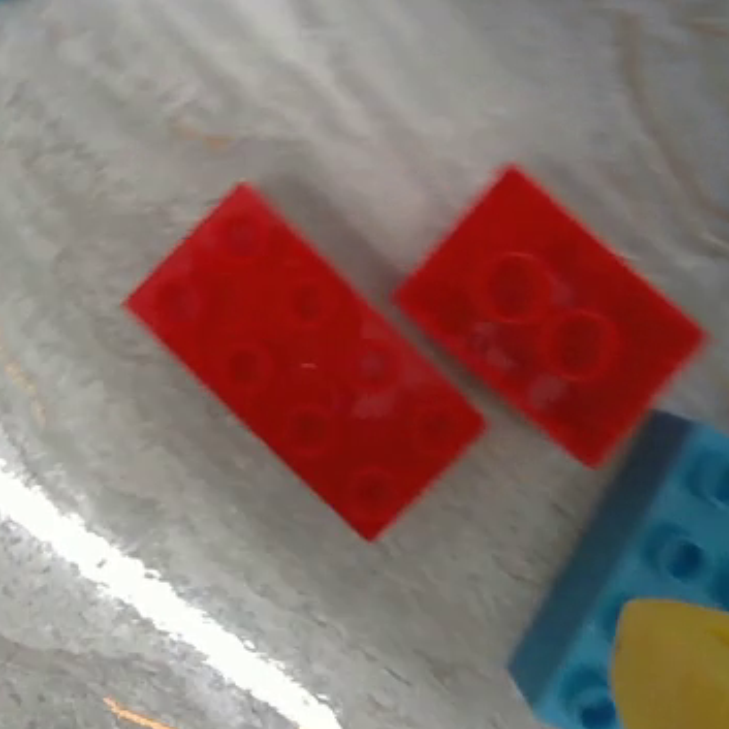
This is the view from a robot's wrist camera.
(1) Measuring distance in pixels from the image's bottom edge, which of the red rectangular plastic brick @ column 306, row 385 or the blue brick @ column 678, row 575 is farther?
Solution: the red rectangular plastic brick
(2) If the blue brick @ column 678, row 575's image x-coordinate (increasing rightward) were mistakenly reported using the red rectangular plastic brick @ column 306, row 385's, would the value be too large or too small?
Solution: too small
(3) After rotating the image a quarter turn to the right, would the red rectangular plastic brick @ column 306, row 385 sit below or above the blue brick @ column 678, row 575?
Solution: above
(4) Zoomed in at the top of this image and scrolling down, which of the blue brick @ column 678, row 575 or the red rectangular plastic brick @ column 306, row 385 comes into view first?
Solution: the red rectangular plastic brick
